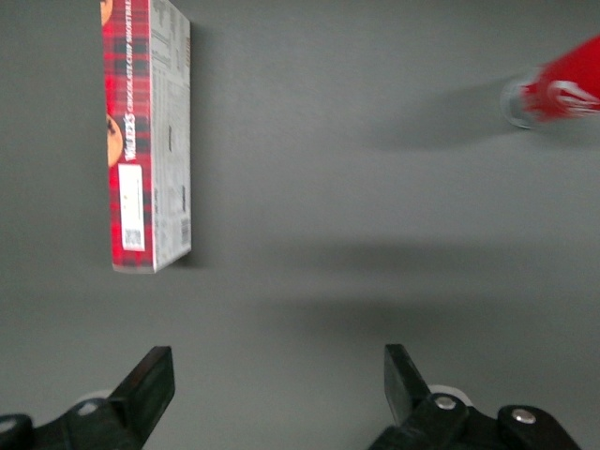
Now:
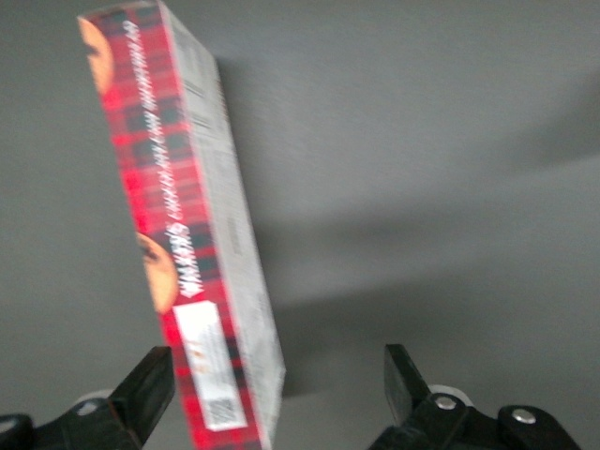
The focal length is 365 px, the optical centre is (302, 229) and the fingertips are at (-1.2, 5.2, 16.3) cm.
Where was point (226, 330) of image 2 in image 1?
[146, 187]
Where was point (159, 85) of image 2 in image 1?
[136, 29]
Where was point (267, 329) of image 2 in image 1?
[185, 213]
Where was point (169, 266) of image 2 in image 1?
[120, 138]
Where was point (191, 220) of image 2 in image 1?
[138, 114]
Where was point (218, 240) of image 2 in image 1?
[152, 131]
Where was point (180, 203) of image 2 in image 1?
[134, 102]
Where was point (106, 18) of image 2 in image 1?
out of view
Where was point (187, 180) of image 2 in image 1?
[141, 89]
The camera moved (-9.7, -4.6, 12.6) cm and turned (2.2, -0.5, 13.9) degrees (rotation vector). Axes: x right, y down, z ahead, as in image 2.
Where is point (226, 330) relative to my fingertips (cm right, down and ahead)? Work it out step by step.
Match in image 1: (146, 187)
Lens distortion: small
Corrected for the turn = (146, 187) rotated by (-2.2, 0.5, -13.9) degrees = (146, 239)
Shift in y = 239 - 330 = -91 px
Pixels from centre = 239 - 229 = 10 px
Depth = (focal length * move down - pixels from centre * move ahead) / shift = (365 * (-4.6) - 10 * 12.6) / (-91) = (-1679 - 126) / (-91) = -1805 / (-91) = 19.8 cm
Right of the camera = (x - centre x) * depth / focal length = (226 - 302) * 19.8 / 365 = -4.1 cm
Down from the camera = (y - centre y) * depth / focal length = (330 - 229) * 19.8 / 365 = 5.5 cm
From the fingertips = (right, down, depth) - fingertips = (-4.1, 5.5, 19.8) - (-1.2, 5.2, 16.3) = (-2.9, 0.3, 3.5) cm
Is that point where the fingertips would close? no
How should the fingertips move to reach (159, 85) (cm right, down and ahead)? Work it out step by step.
Match in image 1: (136, 29)
Lens distortion: small
Corrected for the turn = (136, 29) rotated by (-2.2, 0.5, -13.9) degrees = (102, 91)
Shift in x = 102 - 159 = -57 px
Pixels from centre = 102 - 302 = -200 px
Depth = (focal length * move right - pixels from centre * move ahead) / shift = (365 * (-9.7) - (-200) * 12.6) / (-57) = (-3540.5 - (-2520)) / (-57) = -1020.5 / (-57) = 17.9 cm
Right of the camera = (x - centre x) * depth / focal length = (159 - 302) * 17.9 / 365 = -7.0 cm
Down from the camera = (y - centre y) * depth / focal length = (85 - 229) * 17.9 / 365 = -7.1 cm
From the fingertips = (right, down, depth) - fingertips = (-7.0, -7.1, 17.9) - (-1.2, 5.2, 16.3) = (-5.8, -12.3, 1.6) cm
Is that point where the fingertips would close? no
